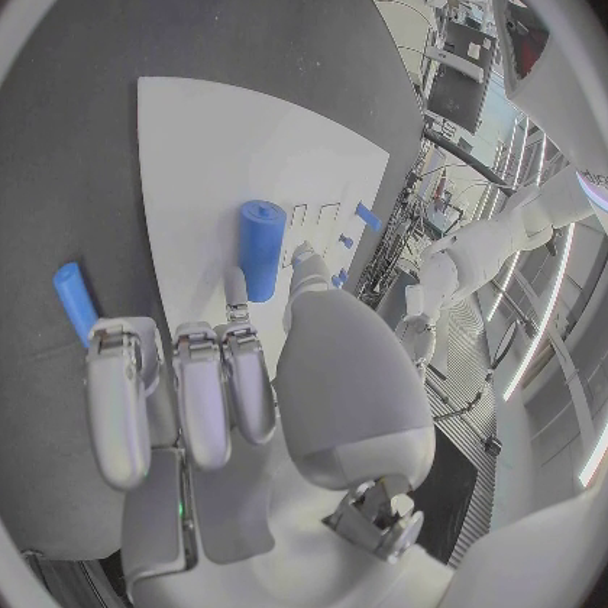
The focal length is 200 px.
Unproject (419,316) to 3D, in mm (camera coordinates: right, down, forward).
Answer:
(240, 21, 370)

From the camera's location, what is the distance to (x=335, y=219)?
0.819 ft

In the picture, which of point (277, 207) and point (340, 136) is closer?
point (277, 207)

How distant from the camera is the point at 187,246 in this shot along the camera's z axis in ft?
0.359

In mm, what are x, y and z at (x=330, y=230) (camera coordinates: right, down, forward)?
(37, -79, 257)

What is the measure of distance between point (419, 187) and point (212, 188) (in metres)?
0.864

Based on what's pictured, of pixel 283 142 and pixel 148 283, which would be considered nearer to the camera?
pixel 148 283

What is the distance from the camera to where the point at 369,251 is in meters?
0.581

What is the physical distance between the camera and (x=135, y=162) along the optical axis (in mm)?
64

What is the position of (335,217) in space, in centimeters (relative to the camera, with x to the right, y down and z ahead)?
(4.2, -9.1, 24.7)

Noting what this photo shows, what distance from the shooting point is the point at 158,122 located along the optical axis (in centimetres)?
6.0

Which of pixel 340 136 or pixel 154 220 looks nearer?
pixel 154 220

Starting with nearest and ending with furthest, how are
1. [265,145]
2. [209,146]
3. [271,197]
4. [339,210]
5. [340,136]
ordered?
[209,146] → [265,145] → [271,197] → [340,136] → [339,210]

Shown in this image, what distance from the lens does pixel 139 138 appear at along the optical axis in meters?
0.057

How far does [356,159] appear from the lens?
0.741 ft

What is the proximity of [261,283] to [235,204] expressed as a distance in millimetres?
50

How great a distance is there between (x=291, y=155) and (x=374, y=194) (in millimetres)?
258

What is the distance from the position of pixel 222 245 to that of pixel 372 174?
10.81 inches

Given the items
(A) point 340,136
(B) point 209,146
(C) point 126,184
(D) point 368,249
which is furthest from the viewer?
(D) point 368,249

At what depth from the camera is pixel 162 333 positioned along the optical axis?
0.129m

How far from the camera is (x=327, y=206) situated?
0.711 ft

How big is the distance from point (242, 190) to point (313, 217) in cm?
10.0

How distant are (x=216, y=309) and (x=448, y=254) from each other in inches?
16.57
